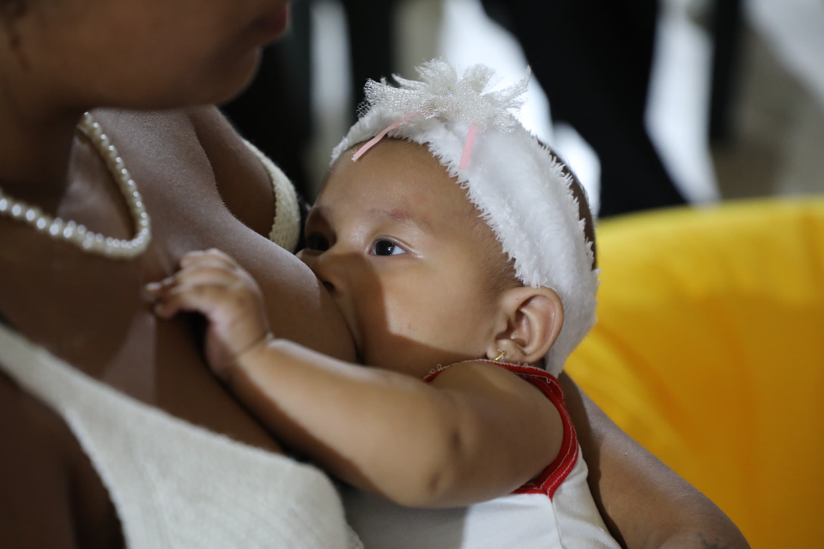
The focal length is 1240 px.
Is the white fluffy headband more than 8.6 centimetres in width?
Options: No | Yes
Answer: No
